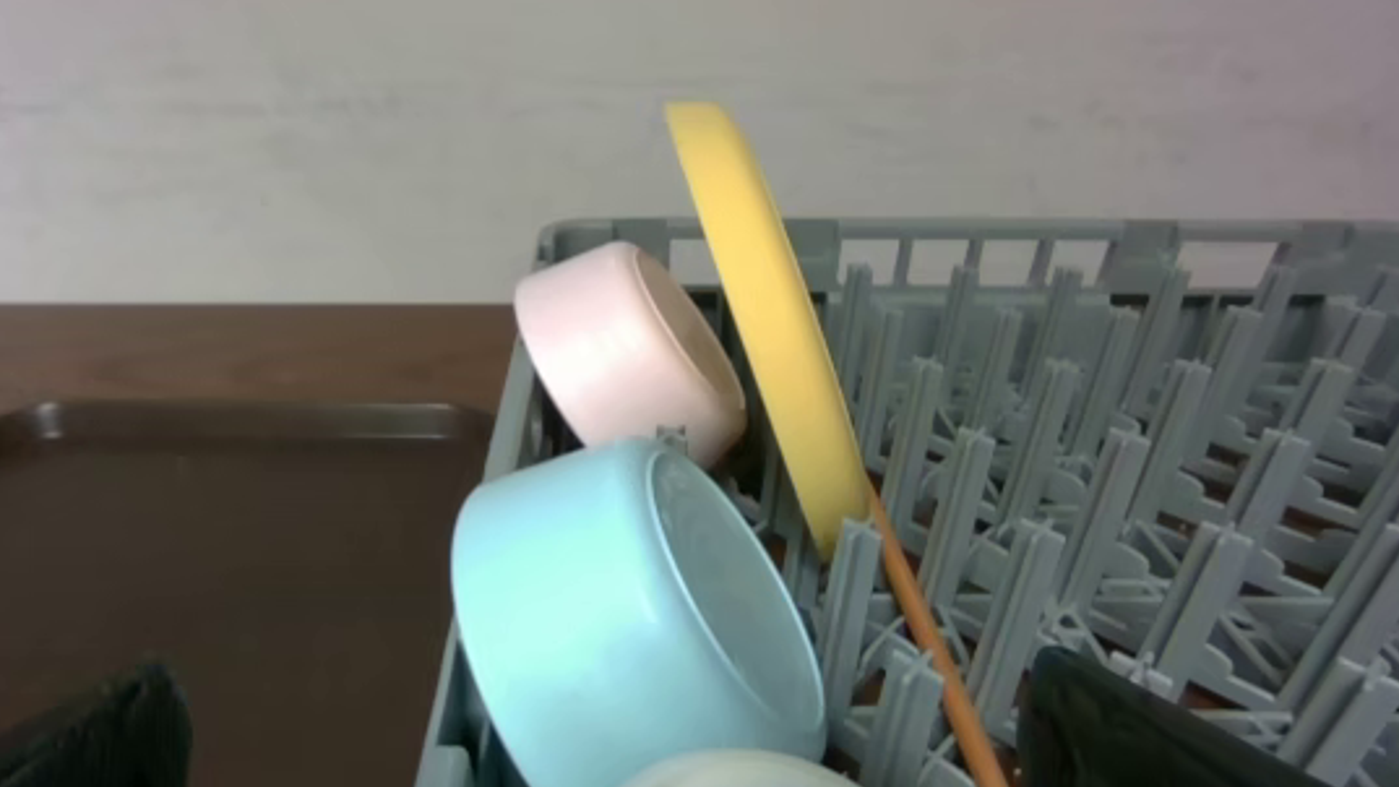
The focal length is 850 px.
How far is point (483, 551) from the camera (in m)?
0.201
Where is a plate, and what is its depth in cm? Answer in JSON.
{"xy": [764, 321], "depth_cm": 24.1}
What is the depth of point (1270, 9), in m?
0.514
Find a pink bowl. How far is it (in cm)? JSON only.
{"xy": [629, 347], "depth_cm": 31.8}
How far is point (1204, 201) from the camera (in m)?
0.573
